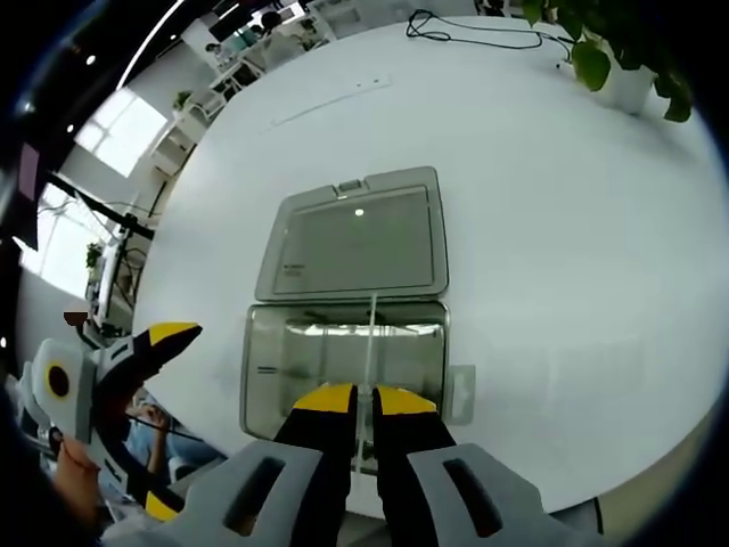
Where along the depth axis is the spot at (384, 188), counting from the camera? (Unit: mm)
206 mm.
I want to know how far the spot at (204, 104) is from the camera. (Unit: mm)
2052 mm.
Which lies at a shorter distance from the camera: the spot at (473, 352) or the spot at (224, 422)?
The spot at (473, 352).
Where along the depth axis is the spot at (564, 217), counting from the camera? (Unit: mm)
156 mm.
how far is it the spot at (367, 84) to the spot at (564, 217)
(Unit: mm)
384 mm.
